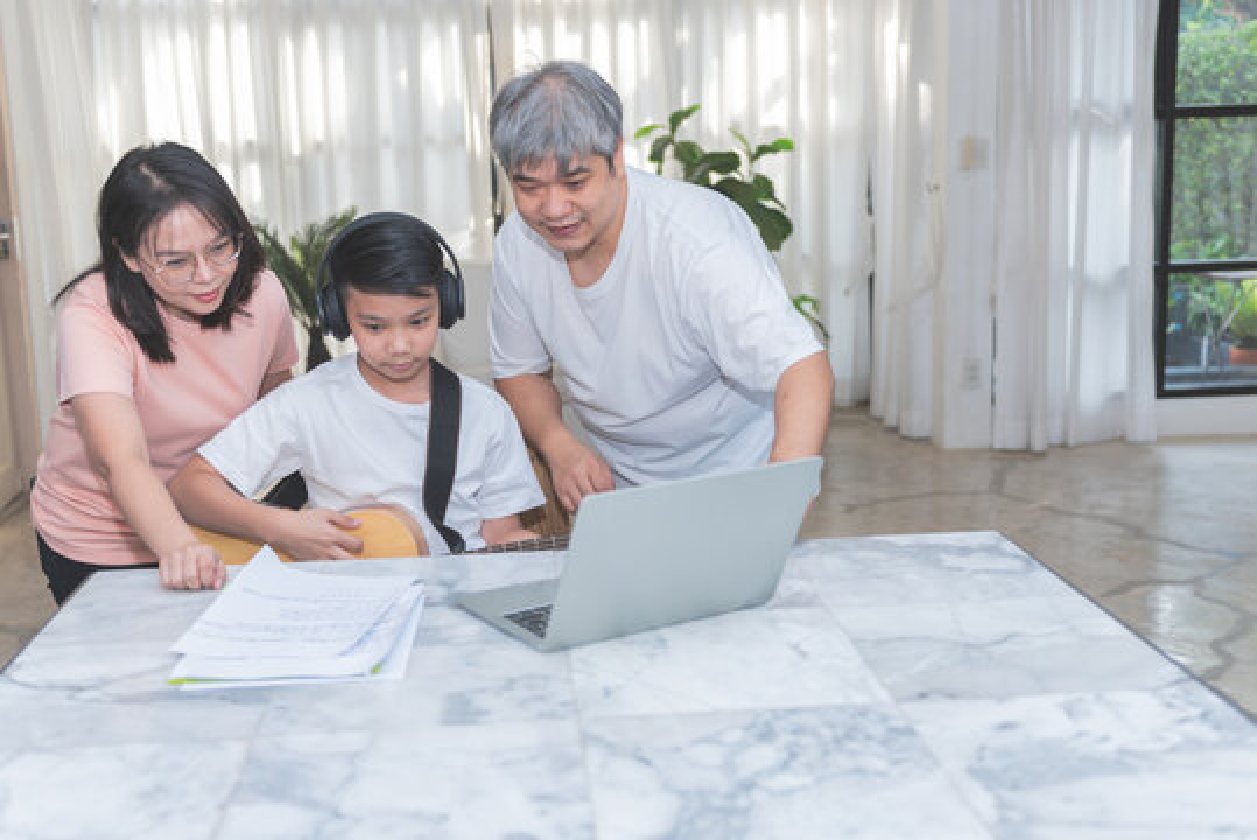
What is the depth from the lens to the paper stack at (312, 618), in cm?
126.8
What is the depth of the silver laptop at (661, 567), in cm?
120.9
